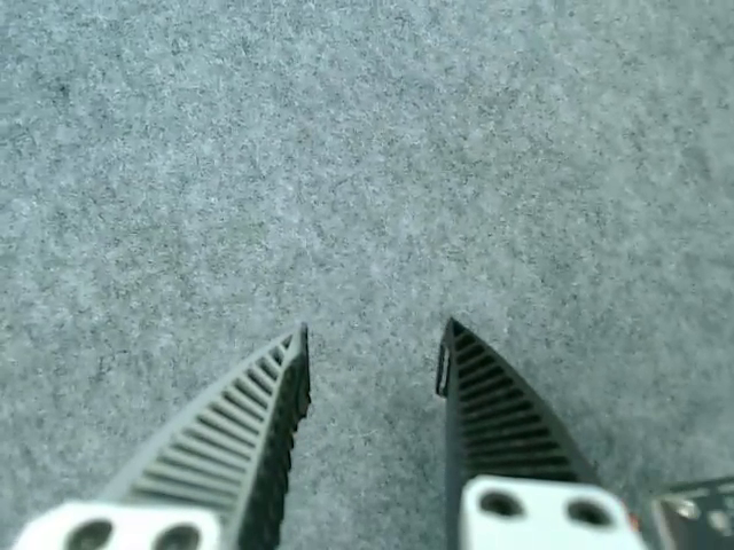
Does pixel (410, 400) fall at a range of less than 9 centimetres from the camera?
No
Compute the depth of pixel (302, 273) in camera coordinates. [cm]
About 22.2 centimetres
the depth at pixel (357, 187) in cm?
About 23.1 centimetres
what depth is pixel (65, 52) at
[cm]
About 22.3 centimetres
How far back from the lens is pixel (557, 191) in cm?
About 24.3 centimetres
How much distance separates the camera from pixel (505, 215) in cm?
About 23.8 centimetres
How far is pixel (184, 49) from me, looking through this camera in cm?
About 23.0 centimetres
Please compute the straight-line distance between pixel (302, 273) and pixel (65, 52). [cm]
About 13.9 centimetres
